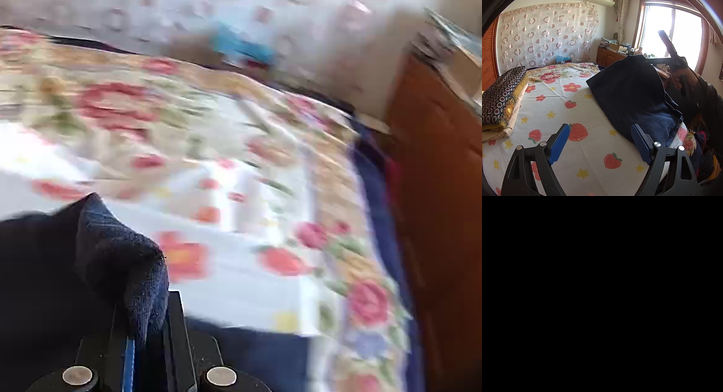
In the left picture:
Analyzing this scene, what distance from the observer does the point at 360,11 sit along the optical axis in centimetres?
170.2

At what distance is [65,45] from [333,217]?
3.561ft

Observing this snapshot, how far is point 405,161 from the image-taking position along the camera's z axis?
1703mm

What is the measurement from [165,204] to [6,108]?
57.2cm

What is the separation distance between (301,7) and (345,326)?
5.259 feet

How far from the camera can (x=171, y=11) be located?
5.835ft

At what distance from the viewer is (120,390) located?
6.9 centimetres

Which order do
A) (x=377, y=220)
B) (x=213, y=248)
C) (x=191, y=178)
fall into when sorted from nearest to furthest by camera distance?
(x=213, y=248), (x=191, y=178), (x=377, y=220)

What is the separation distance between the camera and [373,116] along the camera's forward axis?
6.699ft

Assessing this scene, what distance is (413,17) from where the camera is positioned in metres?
1.704

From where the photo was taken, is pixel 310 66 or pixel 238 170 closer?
pixel 238 170

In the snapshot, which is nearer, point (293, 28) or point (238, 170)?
point (238, 170)

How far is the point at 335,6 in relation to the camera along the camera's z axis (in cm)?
170.5

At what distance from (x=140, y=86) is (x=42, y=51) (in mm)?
414

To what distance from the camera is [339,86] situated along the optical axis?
1.950m

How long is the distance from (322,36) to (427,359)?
4.976 feet

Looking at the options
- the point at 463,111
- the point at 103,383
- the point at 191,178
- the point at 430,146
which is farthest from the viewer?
the point at 430,146

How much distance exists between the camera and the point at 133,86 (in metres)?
1.089

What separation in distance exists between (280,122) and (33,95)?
0.720 metres

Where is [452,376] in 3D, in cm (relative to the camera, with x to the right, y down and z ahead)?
(71.8, 54.7, 98.8)

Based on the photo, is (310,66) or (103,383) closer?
(103,383)

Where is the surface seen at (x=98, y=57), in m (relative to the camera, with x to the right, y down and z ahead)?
(-0.473, -0.490, 1.201)

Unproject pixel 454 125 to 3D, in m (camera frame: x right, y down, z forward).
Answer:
(0.877, -0.279, 1.341)
